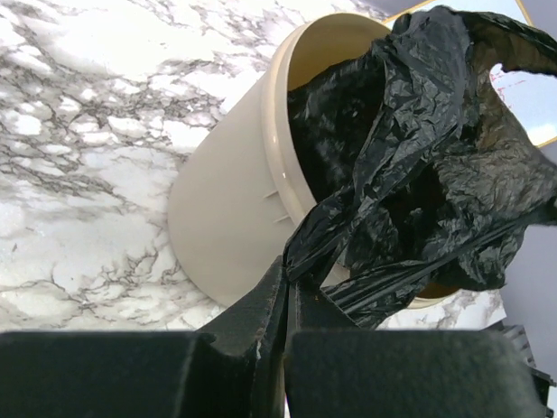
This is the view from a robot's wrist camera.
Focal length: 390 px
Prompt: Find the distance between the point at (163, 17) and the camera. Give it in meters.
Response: 0.509

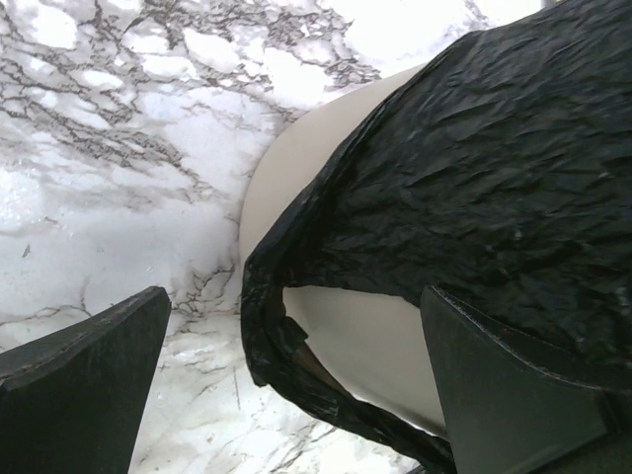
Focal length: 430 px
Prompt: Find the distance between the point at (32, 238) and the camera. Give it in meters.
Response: 0.217

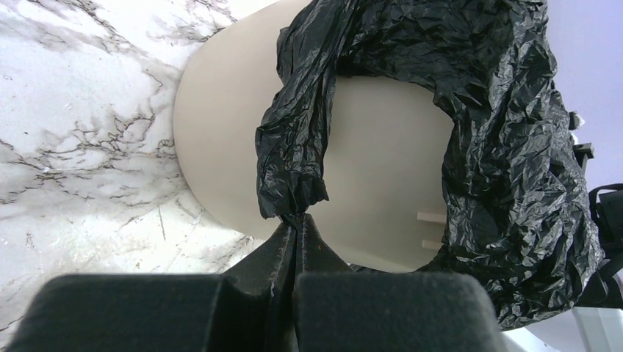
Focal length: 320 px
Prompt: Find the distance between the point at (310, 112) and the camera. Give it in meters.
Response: 0.128

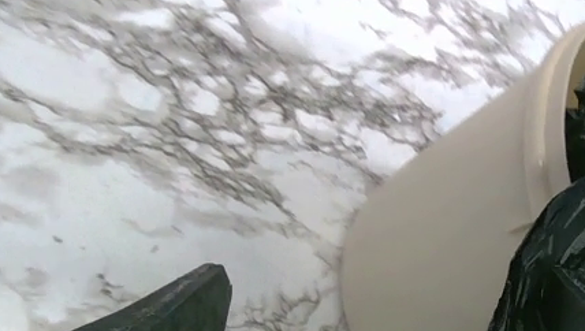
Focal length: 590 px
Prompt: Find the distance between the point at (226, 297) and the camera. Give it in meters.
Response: 0.157

